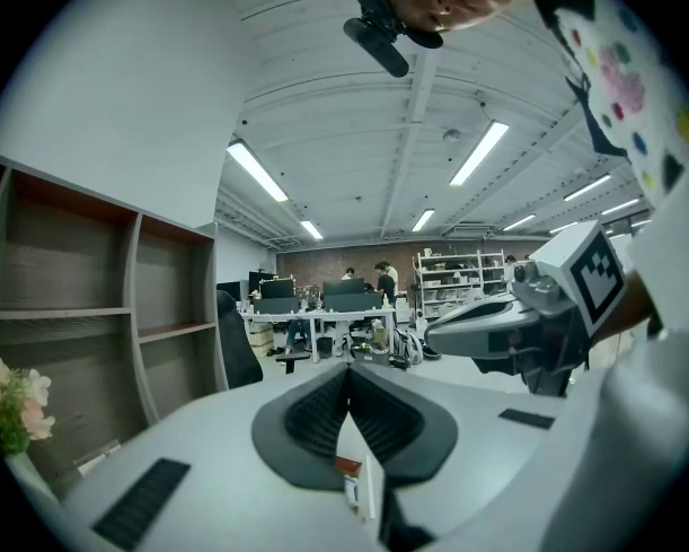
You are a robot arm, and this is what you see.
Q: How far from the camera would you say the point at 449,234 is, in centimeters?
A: I'd say 441.7 centimeters.
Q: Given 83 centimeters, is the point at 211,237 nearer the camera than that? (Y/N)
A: Y.
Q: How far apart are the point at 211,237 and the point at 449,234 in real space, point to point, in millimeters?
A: I'd say 5369 millimeters.
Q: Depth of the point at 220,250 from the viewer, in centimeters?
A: It's about 341.5 centimeters away.
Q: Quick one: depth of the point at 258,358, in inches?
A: Its depth is about 101.2 inches.
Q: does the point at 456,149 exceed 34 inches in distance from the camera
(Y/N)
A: Y.
